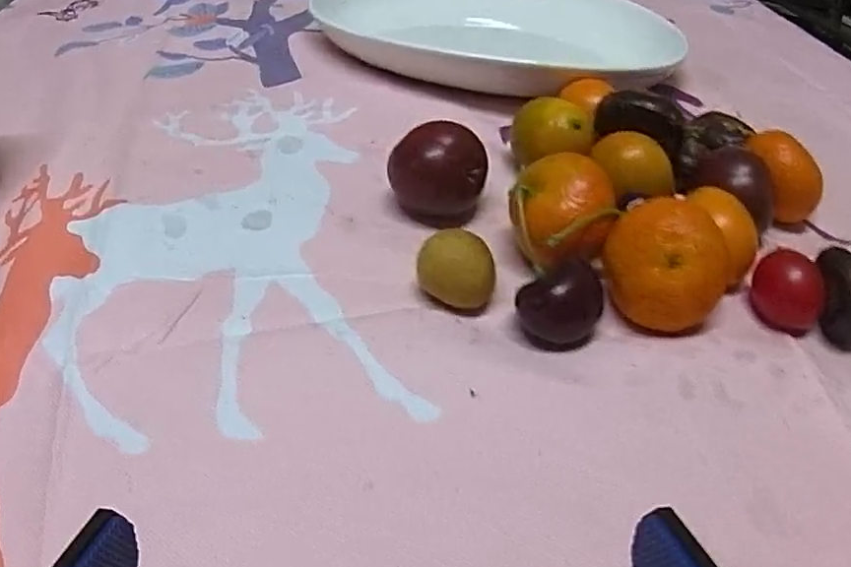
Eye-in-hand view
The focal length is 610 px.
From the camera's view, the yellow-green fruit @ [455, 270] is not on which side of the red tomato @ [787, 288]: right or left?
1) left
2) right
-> 2
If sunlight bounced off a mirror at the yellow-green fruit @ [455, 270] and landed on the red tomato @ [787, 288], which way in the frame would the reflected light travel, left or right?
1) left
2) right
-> 2
